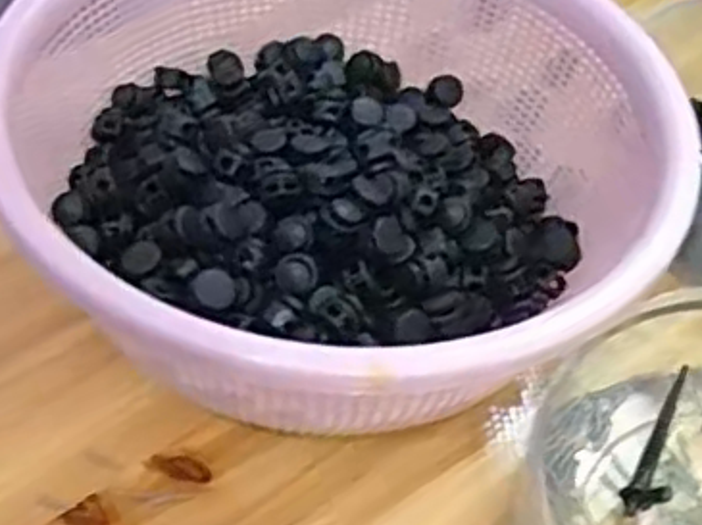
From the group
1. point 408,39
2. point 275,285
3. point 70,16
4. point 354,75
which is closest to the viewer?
point 275,285

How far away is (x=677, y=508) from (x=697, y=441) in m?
0.037

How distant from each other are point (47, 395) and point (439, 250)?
174 mm

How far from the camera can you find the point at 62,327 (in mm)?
463

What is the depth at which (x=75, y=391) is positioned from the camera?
0.443 meters

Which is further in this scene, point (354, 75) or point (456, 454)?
point (354, 75)

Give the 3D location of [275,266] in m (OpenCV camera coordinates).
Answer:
(-0.030, 0.002, 0.426)

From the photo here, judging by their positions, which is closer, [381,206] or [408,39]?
[381,206]

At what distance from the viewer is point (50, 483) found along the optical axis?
41.3 cm

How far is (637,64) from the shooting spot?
1.479 feet

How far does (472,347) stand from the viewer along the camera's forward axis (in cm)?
35.1

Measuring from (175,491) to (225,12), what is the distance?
299 mm

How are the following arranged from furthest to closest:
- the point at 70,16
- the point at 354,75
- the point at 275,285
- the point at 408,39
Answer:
the point at 408,39, the point at 354,75, the point at 70,16, the point at 275,285

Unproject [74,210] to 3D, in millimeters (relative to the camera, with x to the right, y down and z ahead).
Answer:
(-118, -22, 453)

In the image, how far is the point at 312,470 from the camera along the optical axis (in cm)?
42.9

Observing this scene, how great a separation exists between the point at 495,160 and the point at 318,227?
4.98 inches

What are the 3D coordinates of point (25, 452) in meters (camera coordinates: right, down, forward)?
(-0.129, 0.076, 0.421)

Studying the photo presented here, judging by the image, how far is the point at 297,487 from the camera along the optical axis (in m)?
0.423

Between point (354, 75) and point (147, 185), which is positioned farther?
point (354, 75)

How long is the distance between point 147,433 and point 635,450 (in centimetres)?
20.2

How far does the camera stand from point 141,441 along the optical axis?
0.429m

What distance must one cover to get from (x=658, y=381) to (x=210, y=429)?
0.645ft

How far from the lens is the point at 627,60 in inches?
17.85
